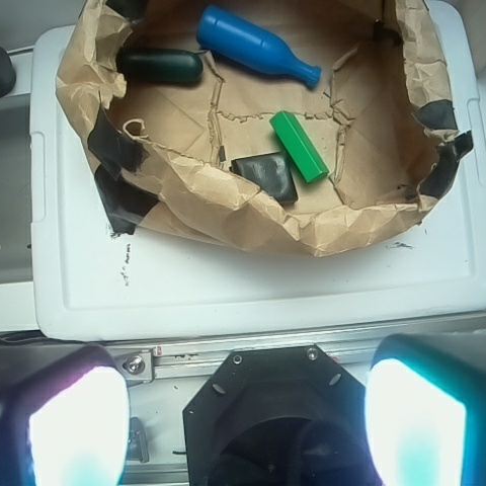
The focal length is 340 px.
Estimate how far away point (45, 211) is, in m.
0.295
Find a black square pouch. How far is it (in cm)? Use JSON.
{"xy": [268, 175], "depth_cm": 26.8}
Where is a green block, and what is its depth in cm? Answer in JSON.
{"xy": [298, 146], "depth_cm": 26.8}
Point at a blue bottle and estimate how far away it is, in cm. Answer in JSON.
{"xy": [256, 46], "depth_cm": 27.5}
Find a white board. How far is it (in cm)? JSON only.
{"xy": [232, 284], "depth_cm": 28.8}
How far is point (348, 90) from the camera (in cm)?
29.5
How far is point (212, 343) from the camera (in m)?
0.286
